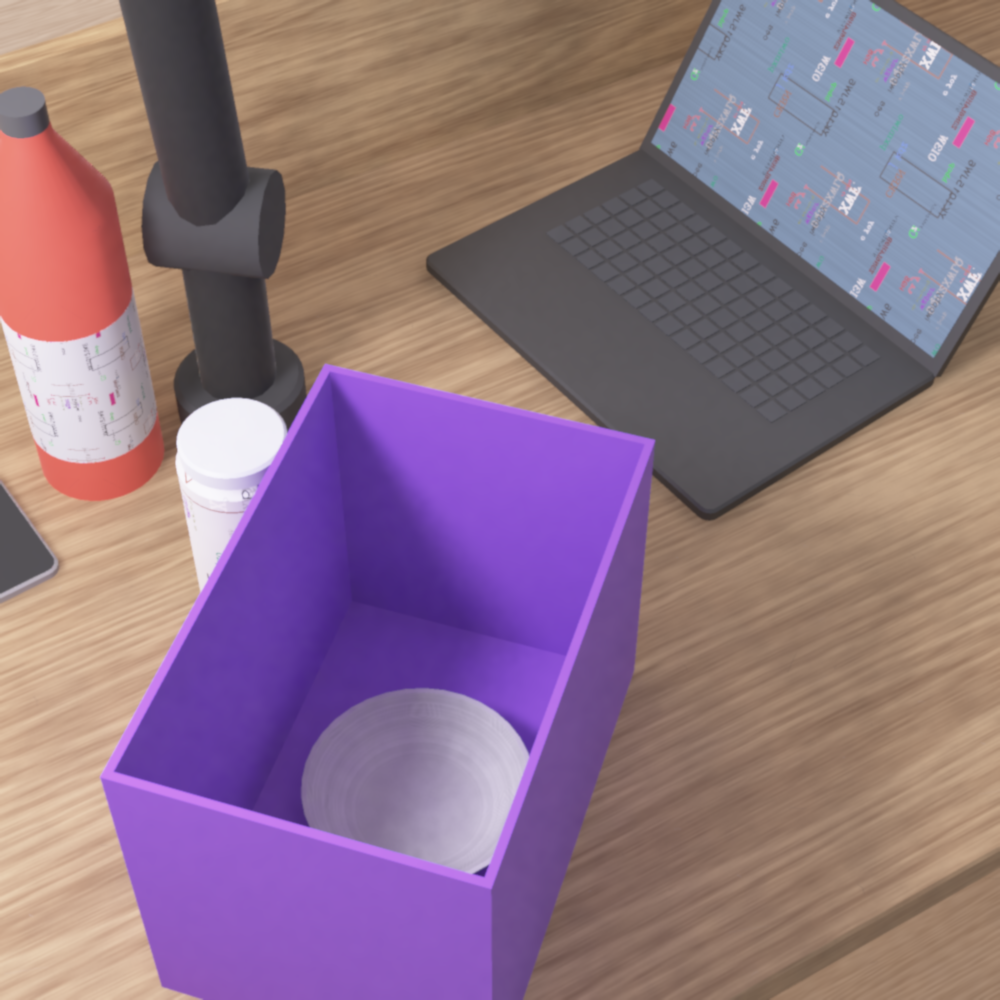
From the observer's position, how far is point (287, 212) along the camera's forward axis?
152.5cm

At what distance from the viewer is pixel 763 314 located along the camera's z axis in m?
1.426

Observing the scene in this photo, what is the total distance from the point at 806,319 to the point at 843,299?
37 mm

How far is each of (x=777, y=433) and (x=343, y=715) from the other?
396 mm

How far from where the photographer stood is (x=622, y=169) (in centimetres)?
154.3

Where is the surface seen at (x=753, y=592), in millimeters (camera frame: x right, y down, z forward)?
(172, 63, 1264)

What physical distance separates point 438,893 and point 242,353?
0.526 meters

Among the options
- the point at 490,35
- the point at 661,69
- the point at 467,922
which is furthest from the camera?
the point at 661,69

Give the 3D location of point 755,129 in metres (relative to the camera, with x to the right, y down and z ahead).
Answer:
(0.203, -0.294, 1.481)

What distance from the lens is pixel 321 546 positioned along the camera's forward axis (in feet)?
3.800

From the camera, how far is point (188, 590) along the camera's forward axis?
126.5 cm

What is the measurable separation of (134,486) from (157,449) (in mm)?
31

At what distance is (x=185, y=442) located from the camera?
1.148 meters

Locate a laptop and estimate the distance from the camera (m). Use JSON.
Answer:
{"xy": [762, 245], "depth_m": 1.480}

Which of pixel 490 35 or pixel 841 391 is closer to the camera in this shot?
pixel 841 391

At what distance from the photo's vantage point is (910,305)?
1395 millimetres

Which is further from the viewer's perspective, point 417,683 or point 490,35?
point 490,35

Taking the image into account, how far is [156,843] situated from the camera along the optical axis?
0.941 meters
